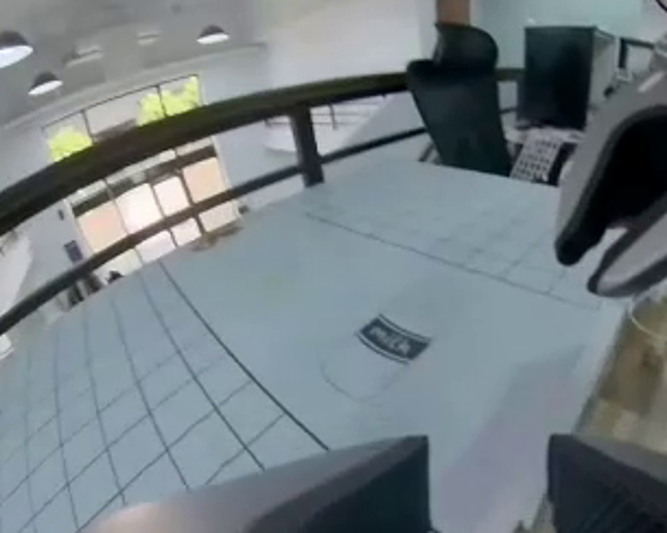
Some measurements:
The estimated distance from the surface at [654, 267] to the surface at [473, 204] is 56.0 centimetres.
The surface at [377, 405] sits 30.2 centimetres from the camera.
Between the surface at [473, 204] and the surface at [364, 282], the object deeper in the scene is the surface at [473, 204].
The camera is separated from the surface at [305, 271] by 54.4 centimetres.
In this image, the surface at [392, 265] is behind the surface at [654, 267] by roughly 40.3 centimetres.
